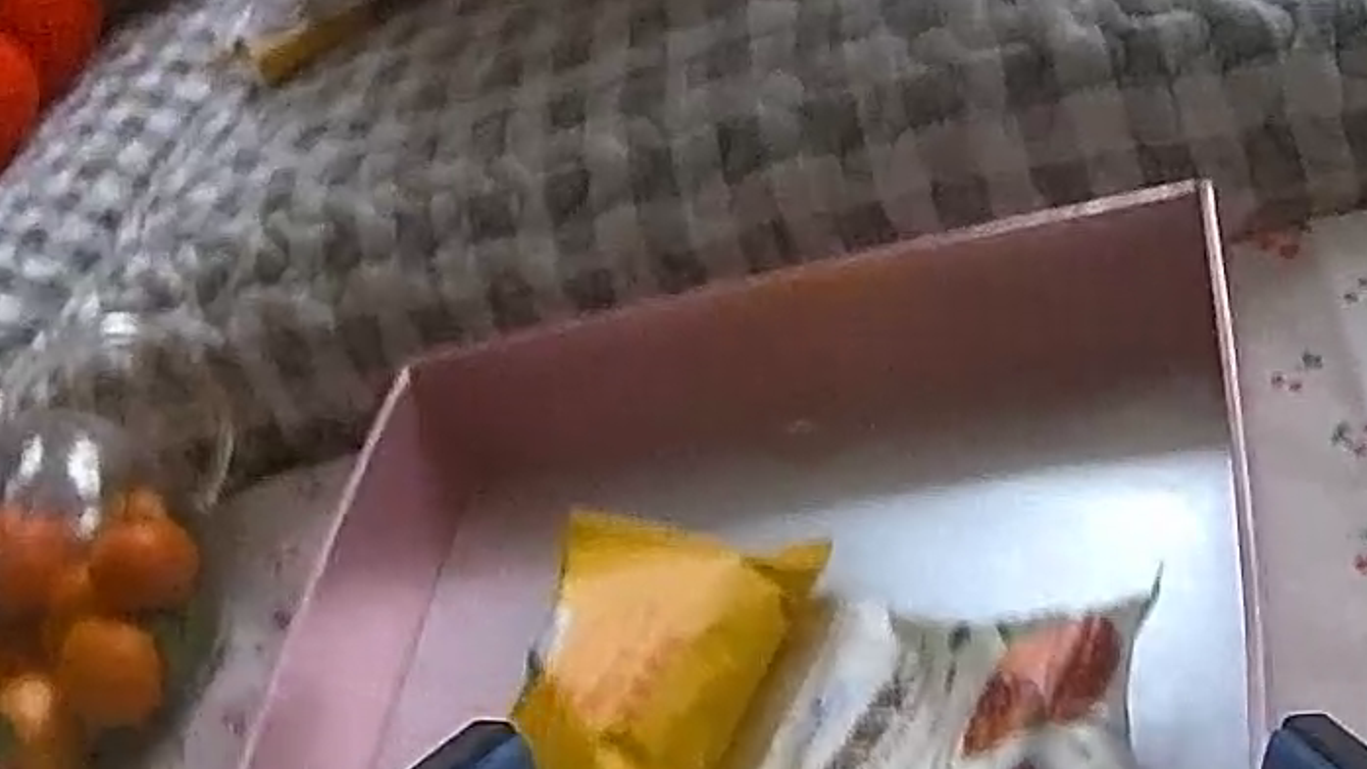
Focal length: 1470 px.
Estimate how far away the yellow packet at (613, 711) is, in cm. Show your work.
True size ≈ 4.8 cm
Edge pixels: (527, 687), (730, 745)
Size in the image = √((730 − 527)² + (745 − 687)²) = 211 px
Depth = focal length × true size ÷ size in the image = 1470 × 4.8 ÷ 211 = 33.4 cm
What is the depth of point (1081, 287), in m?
0.384
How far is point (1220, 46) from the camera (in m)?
0.402
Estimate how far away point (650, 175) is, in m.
0.450
